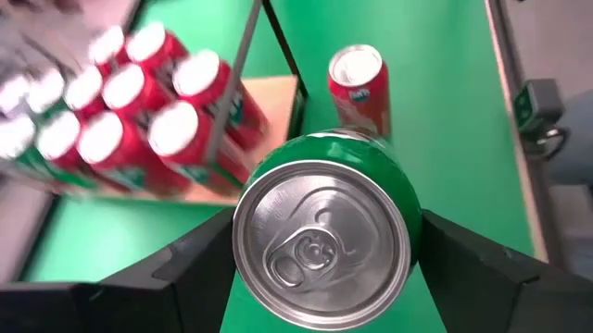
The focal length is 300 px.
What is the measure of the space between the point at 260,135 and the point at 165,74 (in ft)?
0.455

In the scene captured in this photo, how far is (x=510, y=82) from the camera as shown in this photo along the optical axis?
1.264 ft

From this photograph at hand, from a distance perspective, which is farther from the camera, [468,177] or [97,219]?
[97,219]

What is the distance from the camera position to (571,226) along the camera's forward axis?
11.92 inches

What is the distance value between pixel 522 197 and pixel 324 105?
0.273 m

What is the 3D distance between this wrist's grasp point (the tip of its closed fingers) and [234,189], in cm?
27.2

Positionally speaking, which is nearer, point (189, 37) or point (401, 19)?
point (401, 19)

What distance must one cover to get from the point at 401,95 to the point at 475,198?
170 mm

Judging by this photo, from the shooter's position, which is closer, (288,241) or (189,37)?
(288,241)

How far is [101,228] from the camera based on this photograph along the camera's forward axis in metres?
0.483

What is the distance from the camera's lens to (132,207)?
1.581ft

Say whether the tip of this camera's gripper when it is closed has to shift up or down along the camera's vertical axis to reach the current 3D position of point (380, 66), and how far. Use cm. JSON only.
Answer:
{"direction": "up", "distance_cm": 12.3}

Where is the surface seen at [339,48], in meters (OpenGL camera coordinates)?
(0.067, 0.199, -0.493)

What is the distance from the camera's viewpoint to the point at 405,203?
84 millimetres

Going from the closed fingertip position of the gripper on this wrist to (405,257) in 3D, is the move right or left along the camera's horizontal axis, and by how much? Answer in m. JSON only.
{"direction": "right", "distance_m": 0.019}

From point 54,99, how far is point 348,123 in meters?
0.363

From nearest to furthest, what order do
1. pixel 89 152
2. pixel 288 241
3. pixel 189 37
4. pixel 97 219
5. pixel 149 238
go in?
pixel 288 241
pixel 89 152
pixel 149 238
pixel 97 219
pixel 189 37

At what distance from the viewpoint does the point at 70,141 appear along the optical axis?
0.326m

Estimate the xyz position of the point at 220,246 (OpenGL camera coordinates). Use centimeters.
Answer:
(-2.2, -2.2, -8.3)

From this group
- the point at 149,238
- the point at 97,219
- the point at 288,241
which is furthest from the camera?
the point at 97,219

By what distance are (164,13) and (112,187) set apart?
0.488 metres

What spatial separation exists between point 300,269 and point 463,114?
1.251 ft

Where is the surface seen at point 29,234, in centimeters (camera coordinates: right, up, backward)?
(-46.6, -11.3, -51.2)

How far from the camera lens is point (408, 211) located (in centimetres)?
8.4

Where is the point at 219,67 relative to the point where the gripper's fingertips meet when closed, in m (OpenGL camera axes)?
(-0.092, 0.123, -0.195)

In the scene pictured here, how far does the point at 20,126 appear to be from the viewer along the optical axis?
14.13 inches

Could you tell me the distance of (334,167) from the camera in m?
0.079
